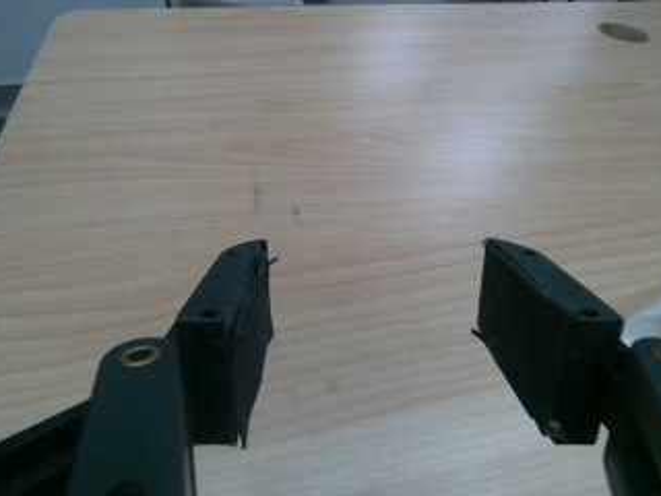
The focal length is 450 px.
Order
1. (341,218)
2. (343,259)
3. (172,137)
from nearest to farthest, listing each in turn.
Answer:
(343,259) → (341,218) → (172,137)

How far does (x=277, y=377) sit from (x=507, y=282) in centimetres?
11.7

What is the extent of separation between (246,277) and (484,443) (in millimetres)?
130

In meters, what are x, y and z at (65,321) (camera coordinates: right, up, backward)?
(-0.115, -0.032, -0.192)

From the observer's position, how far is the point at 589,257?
238mm

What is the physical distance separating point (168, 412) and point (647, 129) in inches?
15.41

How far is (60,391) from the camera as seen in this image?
0.563 feet

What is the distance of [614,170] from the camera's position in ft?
0.960

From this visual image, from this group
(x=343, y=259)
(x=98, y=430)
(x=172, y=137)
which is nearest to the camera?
(x=98, y=430)

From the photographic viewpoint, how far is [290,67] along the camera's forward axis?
1.196 ft

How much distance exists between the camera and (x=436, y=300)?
0.212m

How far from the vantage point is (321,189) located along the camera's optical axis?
0.860ft

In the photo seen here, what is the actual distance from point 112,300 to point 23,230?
0.236ft

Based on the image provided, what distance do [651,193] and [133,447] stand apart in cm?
32.4

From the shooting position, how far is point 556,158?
29.9cm

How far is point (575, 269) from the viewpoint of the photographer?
23.1 cm

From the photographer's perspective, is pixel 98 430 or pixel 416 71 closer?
pixel 98 430

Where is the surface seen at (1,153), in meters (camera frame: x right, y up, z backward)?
(-0.199, 0.057, -0.268)

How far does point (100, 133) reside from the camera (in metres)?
0.288

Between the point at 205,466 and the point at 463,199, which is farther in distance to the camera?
the point at 463,199

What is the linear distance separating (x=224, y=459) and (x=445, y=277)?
0.423 feet

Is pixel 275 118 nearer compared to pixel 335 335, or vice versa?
pixel 335 335

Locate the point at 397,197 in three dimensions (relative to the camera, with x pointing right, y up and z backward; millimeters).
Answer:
(39, 29, -261)
